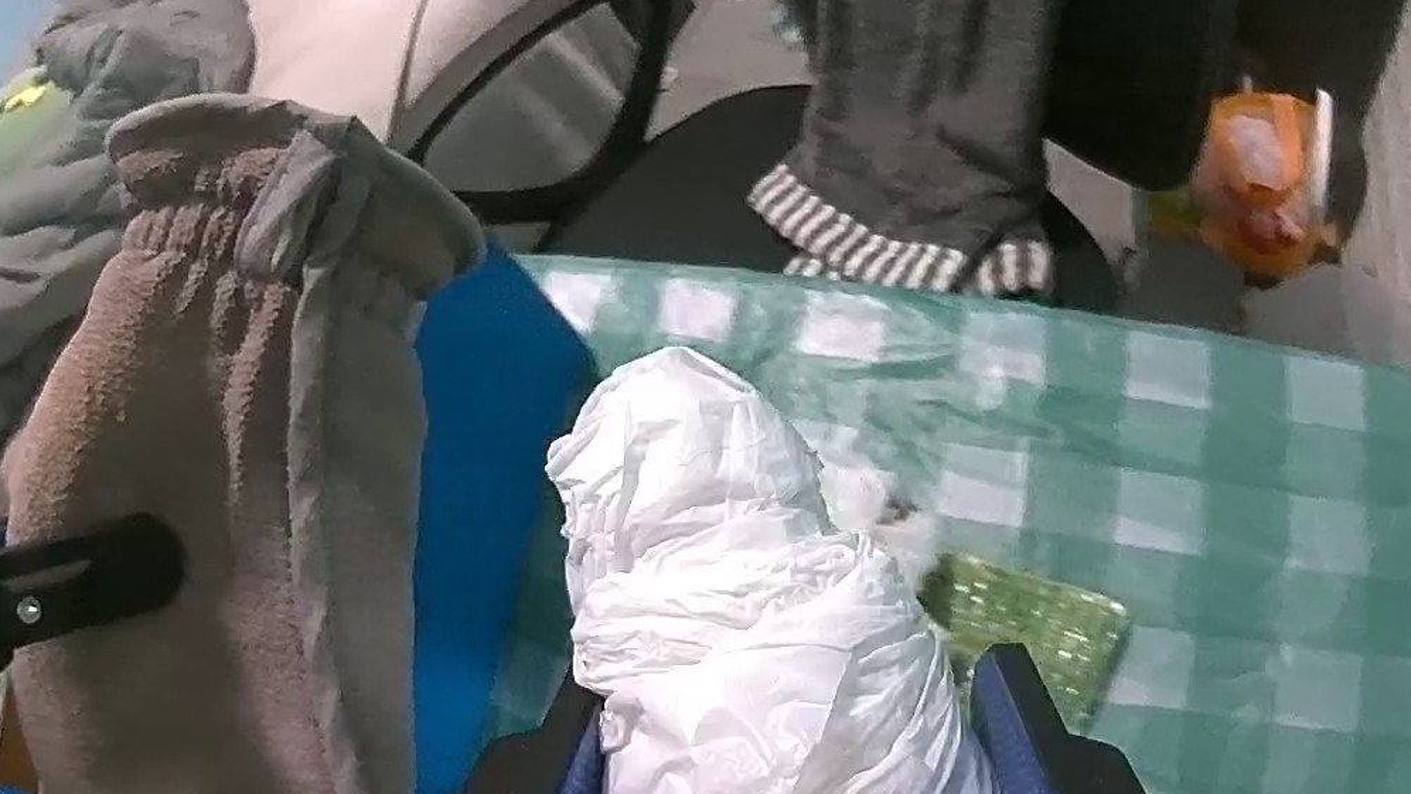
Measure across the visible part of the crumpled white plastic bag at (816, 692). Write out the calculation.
Real span ≈ 4.1 cm
Opposite edges: (604, 728), (950, 671)
Apparent span = √((950 - 604)² + (728 - 671)²) = 351 px
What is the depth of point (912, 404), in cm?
35.5
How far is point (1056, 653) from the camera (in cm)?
29.5
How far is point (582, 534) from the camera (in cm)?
10.9
